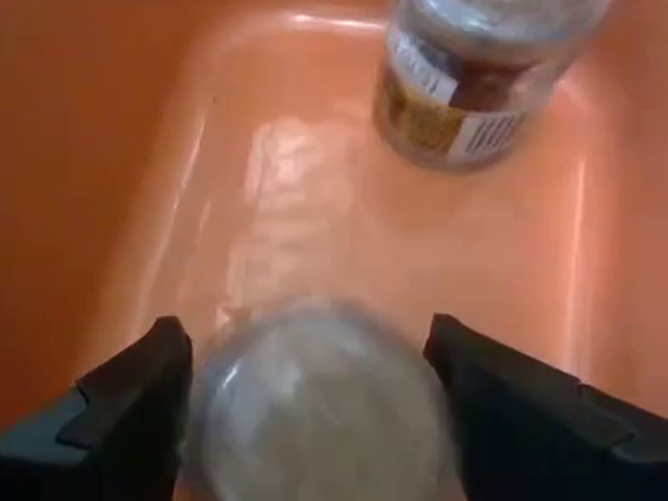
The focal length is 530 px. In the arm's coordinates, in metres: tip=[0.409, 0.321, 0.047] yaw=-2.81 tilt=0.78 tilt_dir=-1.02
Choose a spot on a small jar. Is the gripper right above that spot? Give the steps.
Small jar: pixel (318, 419)
Where the gripper would land: (306, 346)
Offset right in the image ≈ 0.003 m
Offset up in the image ≈ -0.016 m
Image right, in the arm's axes = (cos(yaw), sin(yaw)) = (cos(-2.81), sin(-2.81)) = (-0.946, -0.326)
Image up, in the arm's axes = (-sin(yaw), cos(yaw)) = (0.326, -0.946)
Move = offset right × image right + offset up × image up = 0.003 × (-0.946, -0.326) + (-0.016) × (0.326, -0.946) = (-0.008, 0.014) m
Goal = tip + move = (0.409, 0.321) + (-0.008, 0.014) = (0.401, 0.335) m
Distance to move = √((-0.008)² + 0.014²) = 0.016 m
Lined up (within 0.02 m)? 0.016 < 0.02, so yes
